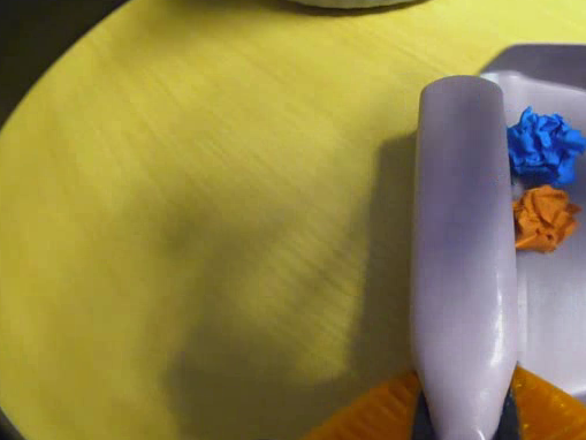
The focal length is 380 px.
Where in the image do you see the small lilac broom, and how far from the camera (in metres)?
(462, 242), 0.107 metres

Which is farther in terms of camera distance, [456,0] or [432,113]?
[456,0]

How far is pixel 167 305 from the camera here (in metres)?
0.230

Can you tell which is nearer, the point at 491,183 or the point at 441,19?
the point at 491,183

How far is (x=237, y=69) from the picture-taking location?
27.0 cm

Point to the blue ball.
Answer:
(546,146)

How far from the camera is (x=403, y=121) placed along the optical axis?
21.2cm

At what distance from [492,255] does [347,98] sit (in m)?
0.167

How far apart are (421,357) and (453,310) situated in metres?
0.020

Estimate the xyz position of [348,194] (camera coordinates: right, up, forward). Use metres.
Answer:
(0.032, 0.017, 0.209)

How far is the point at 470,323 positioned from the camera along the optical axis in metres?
0.097

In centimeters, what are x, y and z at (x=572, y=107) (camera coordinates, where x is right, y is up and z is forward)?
(14.4, 7.1, 14.6)

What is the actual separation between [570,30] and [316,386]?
1.140 feet

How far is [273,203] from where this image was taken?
223 mm

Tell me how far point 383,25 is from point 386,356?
0.854 feet

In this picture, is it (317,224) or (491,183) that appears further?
(317,224)

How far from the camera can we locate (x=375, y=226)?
19.8 centimetres

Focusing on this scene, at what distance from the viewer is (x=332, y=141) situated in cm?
22.3

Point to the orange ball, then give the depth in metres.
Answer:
[546, 217], 0.131 metres

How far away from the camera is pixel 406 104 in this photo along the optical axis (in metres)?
0.216
